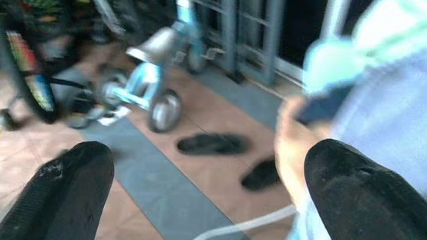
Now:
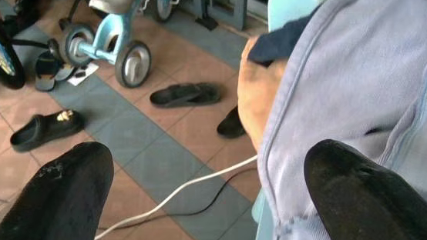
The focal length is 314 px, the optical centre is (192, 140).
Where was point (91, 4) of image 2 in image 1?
[128, 52]
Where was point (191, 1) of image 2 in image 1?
[224, 58]
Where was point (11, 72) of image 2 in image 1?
[47, 108]
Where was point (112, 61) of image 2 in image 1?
[142, 105]
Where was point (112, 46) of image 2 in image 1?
[143, 92]
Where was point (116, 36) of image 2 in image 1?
[148, 83]
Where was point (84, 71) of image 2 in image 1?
[114, 112]
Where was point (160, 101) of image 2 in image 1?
[186, 147]
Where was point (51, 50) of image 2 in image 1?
[85, 90]
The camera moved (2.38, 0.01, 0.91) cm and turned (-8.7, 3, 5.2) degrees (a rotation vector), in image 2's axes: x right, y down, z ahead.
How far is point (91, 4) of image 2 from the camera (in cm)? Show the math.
Match in image 1: (128, 52)
Lens distortion: small
Corrected for the turn = (128, 52) rotated by (8.7, -3, -5.2) degrees = (96, 4)
Shift in x = 96 - 91 = 5 px, too small to triangulate
Depth by eye ≈ 102.7 cm
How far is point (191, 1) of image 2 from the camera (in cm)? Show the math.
Match in image 1: (224, 58)
Lens distortion: small
Corrected for the turn = (224, 58) rotated by (8.7, -3, -5.2) degrees = (199, 3)
Shift in x = 199 - 191 = 8 px, too small to triangulate
Depth by eye ≈ 125.4 cm
